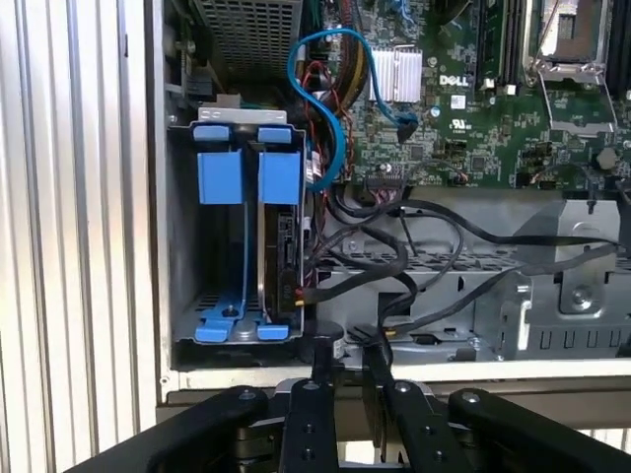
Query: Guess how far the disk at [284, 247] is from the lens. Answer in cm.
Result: 21.1 centimetres.
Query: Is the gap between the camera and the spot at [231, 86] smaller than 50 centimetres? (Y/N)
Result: Y.
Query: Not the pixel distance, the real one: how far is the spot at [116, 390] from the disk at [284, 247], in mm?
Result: 259 millimetres.
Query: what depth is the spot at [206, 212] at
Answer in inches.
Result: 11.5 inches.
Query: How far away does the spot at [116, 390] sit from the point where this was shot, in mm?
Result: 358 millimetres.
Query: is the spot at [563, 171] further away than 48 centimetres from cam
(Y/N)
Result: N.
